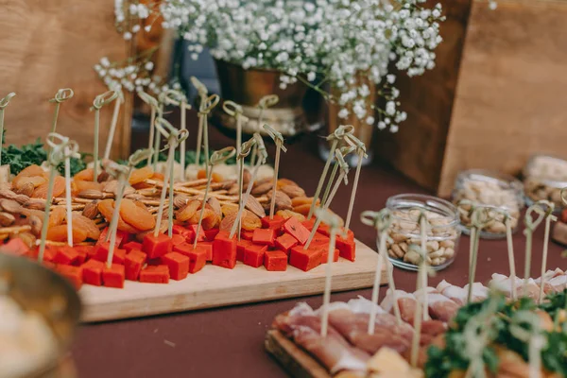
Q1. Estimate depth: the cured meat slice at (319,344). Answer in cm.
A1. 70.2

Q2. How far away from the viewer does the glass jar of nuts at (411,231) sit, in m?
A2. 0.890

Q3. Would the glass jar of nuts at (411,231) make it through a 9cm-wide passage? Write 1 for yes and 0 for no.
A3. 1

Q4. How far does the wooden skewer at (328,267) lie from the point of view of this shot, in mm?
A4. 700

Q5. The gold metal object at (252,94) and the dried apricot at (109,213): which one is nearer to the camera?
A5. dried apricot

